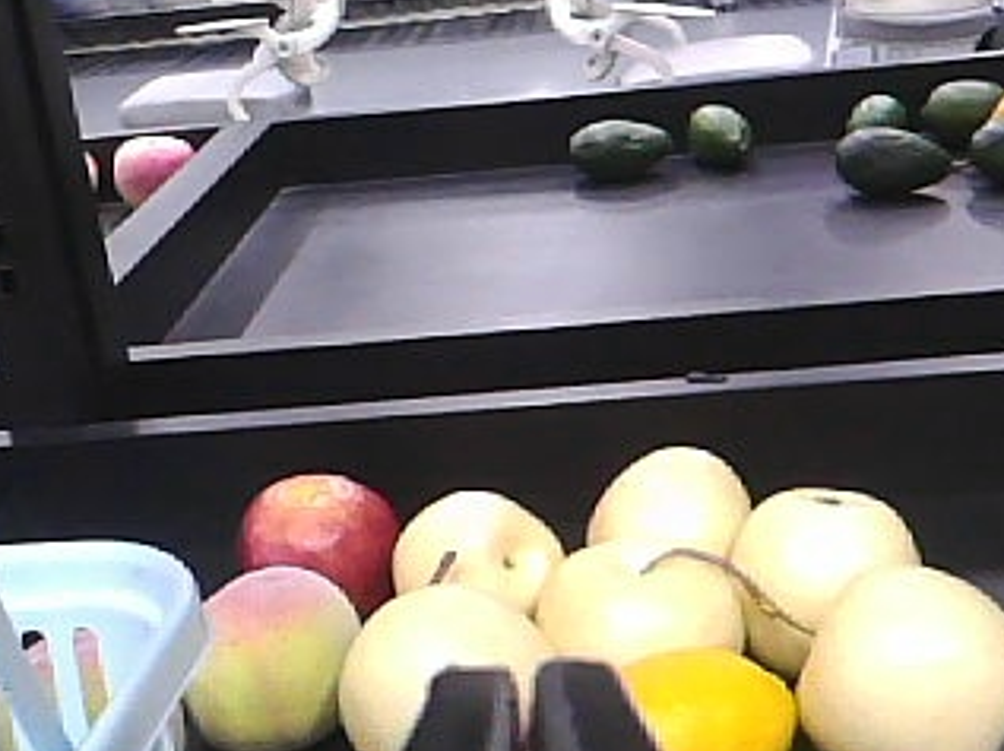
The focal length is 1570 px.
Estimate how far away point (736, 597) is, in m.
0.631
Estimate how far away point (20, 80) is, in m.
0.809
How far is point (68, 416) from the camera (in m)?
0.864
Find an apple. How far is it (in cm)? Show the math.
Location: (432, 629)
Edge pixels: (341, 698), (543, 635)
Size in pixels = √((543 - 341)² + (698 - 635)²) = 212 px
Physical size ≈ 8.0 cm
Depth = focal length × physical size / size in pixels = 1570 × 8.0 / 212 = 59.2 cm
